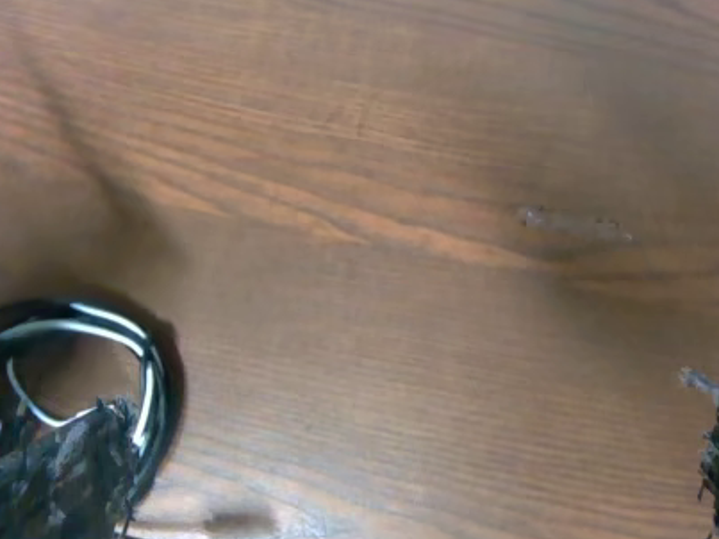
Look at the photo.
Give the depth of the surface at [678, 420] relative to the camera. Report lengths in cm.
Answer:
35.5
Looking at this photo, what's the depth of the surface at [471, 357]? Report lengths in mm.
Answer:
380
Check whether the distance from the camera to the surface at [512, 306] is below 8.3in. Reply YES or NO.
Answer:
NO
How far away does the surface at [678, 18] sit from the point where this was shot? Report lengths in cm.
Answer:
44.1
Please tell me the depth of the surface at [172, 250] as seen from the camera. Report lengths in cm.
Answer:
42.2
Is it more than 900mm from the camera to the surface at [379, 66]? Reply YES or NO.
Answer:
NO
